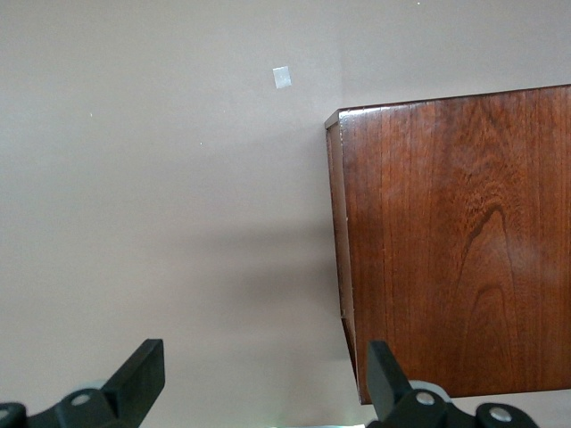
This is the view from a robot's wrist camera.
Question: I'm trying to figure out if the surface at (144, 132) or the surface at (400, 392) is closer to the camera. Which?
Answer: The surface at (400, 392)

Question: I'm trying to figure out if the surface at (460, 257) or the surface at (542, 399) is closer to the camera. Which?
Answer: The surface at (460, 257)

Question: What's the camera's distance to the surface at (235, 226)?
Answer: About 587 mm

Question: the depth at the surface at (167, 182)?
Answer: About 575 mm

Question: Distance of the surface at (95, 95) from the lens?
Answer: About 550 mm

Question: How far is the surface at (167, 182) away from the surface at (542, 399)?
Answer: About 786 mm

